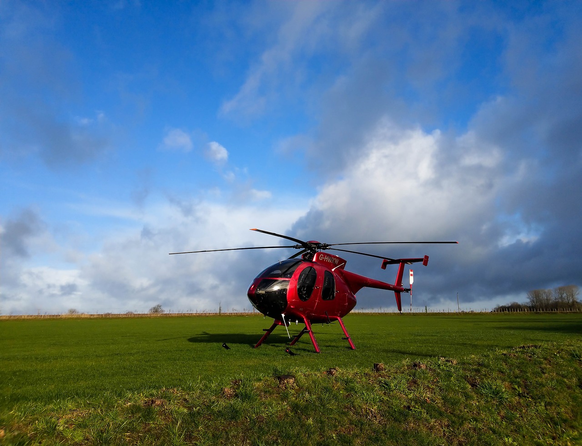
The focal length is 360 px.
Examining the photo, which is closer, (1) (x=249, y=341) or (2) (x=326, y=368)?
(2) (x=326, y=368)

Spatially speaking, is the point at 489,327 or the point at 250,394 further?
the point at 489,327

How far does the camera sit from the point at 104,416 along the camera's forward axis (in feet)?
17.8

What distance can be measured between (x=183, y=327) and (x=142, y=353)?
20.4m

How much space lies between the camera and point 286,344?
58.8ft

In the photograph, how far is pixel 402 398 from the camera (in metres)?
7.16

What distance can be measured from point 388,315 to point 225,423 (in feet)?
252

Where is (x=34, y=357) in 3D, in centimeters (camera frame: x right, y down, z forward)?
(-1059, 557, 1490)

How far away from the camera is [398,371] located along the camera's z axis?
854cm

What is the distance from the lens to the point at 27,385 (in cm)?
935

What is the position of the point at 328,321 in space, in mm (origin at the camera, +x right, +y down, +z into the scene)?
(1687, 4501, 16406)

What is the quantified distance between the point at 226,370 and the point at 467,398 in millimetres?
6333

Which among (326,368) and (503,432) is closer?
(503,432)

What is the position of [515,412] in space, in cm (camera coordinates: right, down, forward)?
(464, 392, 746)

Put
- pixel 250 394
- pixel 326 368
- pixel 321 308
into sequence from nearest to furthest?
1. pixel 250 394
2. pixel 326 368
3. pixel 321 308

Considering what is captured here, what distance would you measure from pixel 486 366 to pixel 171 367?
29.7 ft

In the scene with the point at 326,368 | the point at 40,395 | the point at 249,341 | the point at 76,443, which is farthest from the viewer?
the point at 249,341

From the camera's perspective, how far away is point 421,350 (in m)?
15.1

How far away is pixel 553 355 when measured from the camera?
1060 cm

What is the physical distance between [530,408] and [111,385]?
9.55 metres

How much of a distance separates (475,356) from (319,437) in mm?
6993

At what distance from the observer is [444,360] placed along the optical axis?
32.0 ft

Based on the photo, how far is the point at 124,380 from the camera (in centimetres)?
938
